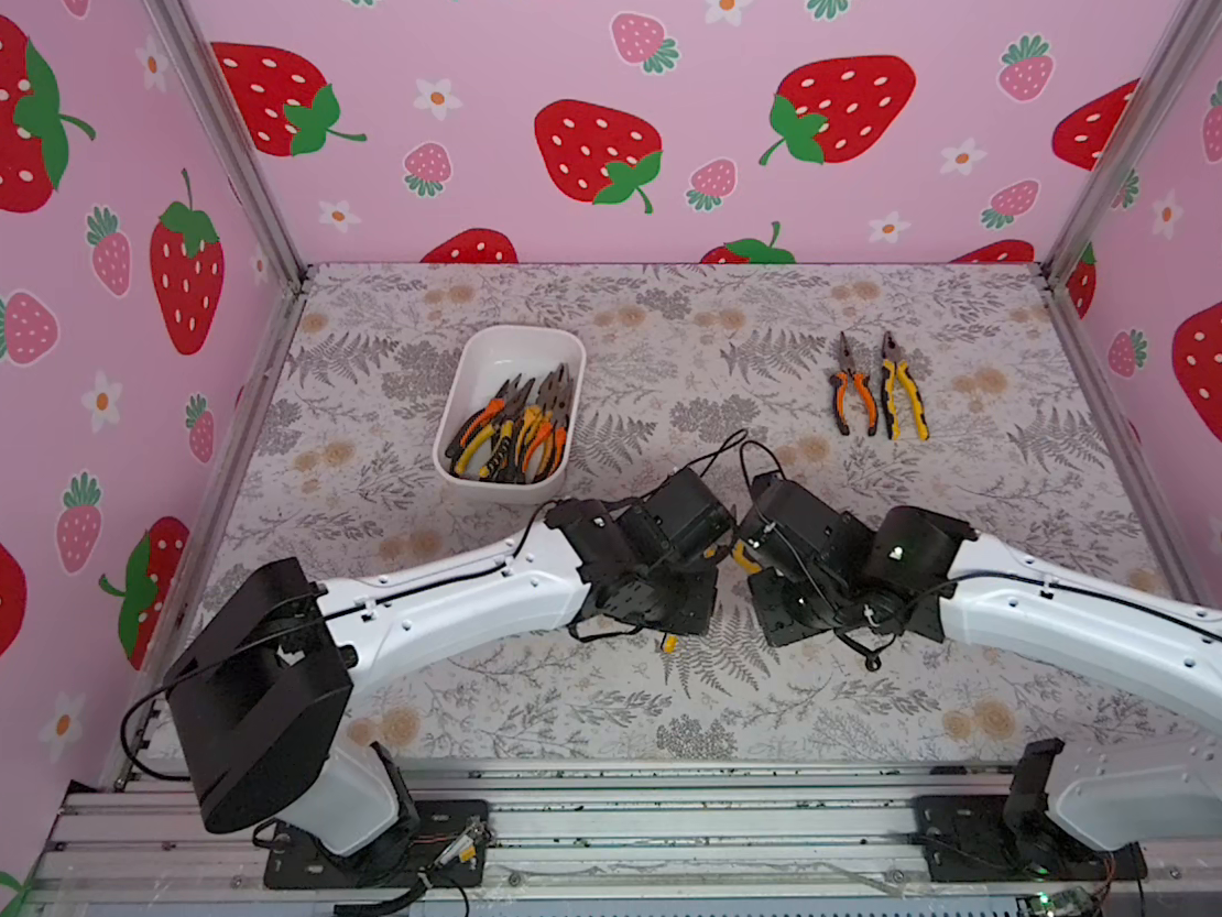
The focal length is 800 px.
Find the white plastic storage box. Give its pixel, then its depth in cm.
(488, 358), 107.9 cm
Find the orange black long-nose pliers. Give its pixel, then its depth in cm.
(849, 373), 109.4 cm
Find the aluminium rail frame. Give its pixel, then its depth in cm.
(756, 861), 74.6 cm
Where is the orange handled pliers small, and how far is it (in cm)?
(552, 423), 101.8 cm
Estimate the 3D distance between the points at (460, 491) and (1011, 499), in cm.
67.5
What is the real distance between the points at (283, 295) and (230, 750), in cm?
94.5
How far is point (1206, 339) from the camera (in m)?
0.954
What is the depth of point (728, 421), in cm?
106.2
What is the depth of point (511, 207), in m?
1.185
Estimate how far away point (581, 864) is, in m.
0.747
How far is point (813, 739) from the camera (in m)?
0.817
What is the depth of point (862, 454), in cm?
103.2
